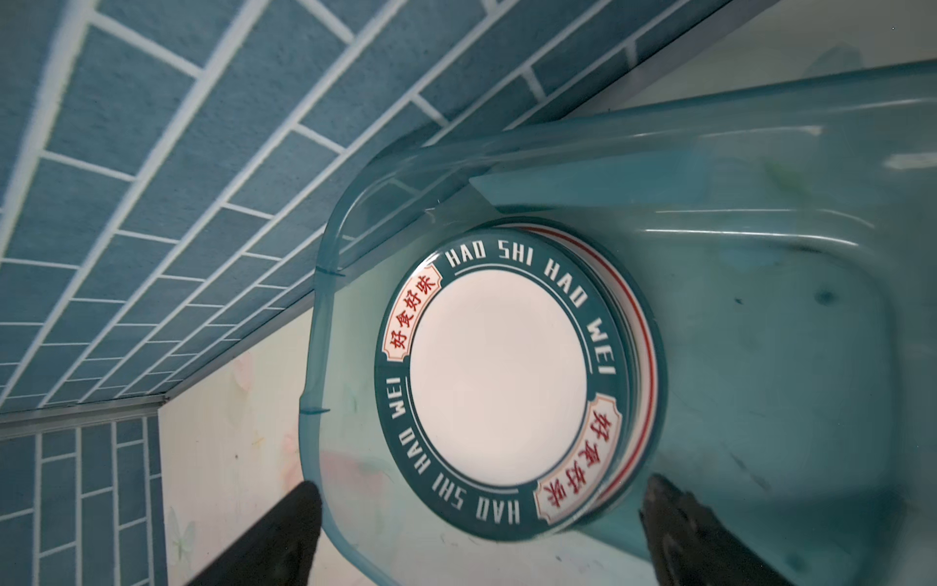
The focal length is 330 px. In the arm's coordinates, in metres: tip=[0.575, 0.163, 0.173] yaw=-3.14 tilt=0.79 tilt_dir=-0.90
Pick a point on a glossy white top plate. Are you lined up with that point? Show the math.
Glossy white top plate: at (497, 375)
Where the gripper would land if it went straight down: (576, 420)
Error right in the image: about -0.053 m
Error up in the image: about 0.023 m
Image right, in the arm's axes = (cos(yaw), sin(yaw)) = (cos(-3.14), sin(-3.14)) = (-1.000, -0.002)
Image up, in the arm's axes = (-sin(yaw), cos(yaw)) = (0.002, -1.000)
Move = error right * image right + error up * image up = -0.053 * (-1.000, -0.002) + 0.023 * (0.002, -1.000) = (0.053, -0.023) m
New position = tip + move = (0.575, 0.163) + (0.053, -0.023) = (0.628, 0.140) m
Length of the move = sqrt(0.053^2 + (-0.023)^2) = 0.058 m
Lined up (within 0.02 m)? 0.058 >= 0.02, so no
